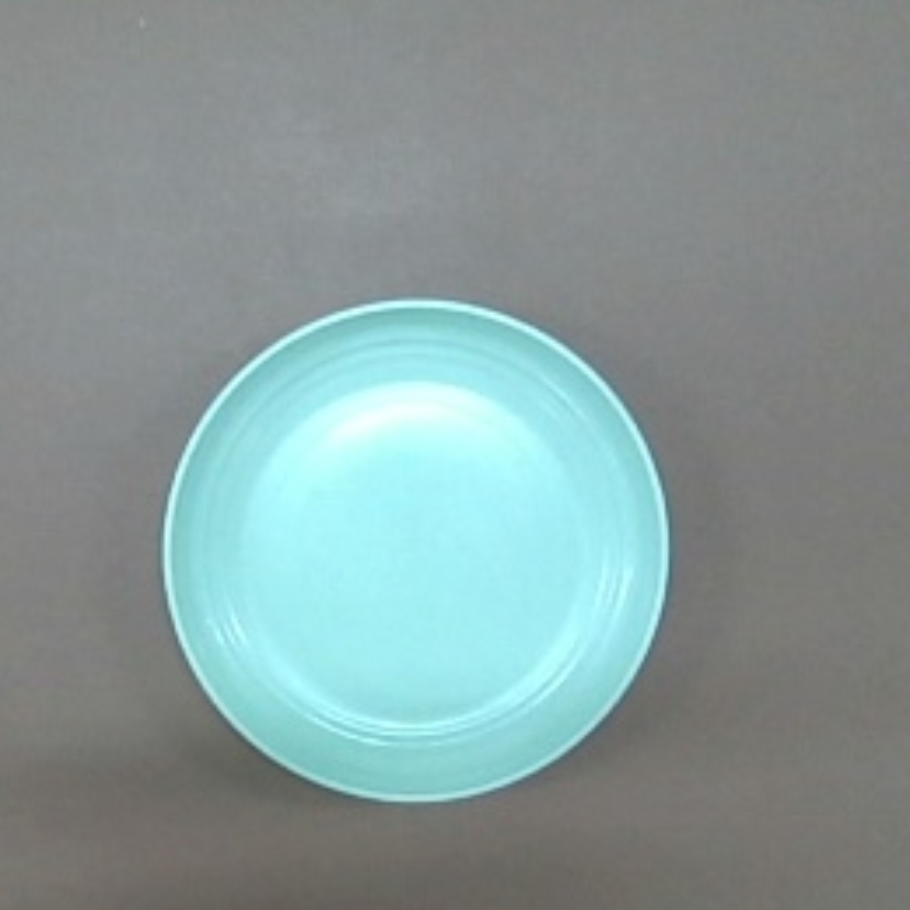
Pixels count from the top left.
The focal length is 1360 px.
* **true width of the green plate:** 196 millimeters
